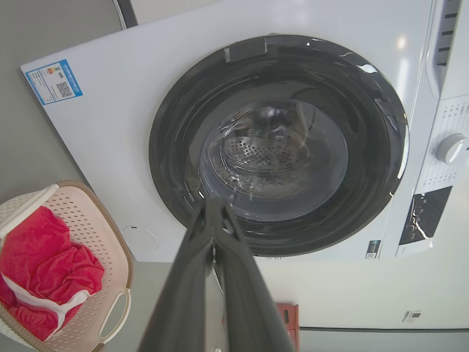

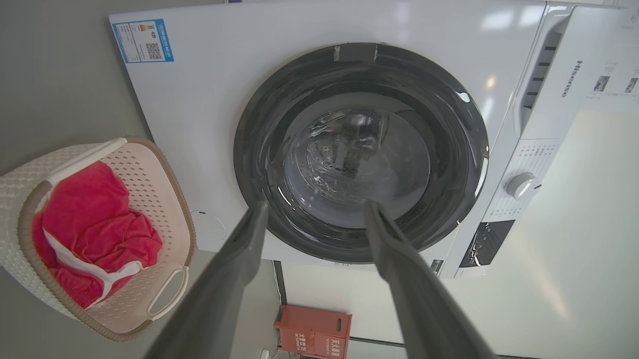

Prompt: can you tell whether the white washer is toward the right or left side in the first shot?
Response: left

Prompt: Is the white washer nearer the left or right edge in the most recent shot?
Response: right

